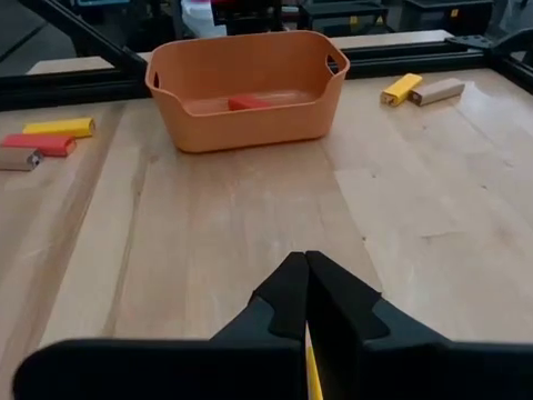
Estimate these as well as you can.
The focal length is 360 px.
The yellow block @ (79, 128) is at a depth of 41.2 centimetres.
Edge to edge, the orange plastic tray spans 18.1 centimetres.
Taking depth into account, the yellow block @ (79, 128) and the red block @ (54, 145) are 3.6 centimetres apart.
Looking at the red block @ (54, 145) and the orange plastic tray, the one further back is the orange plastic tray.
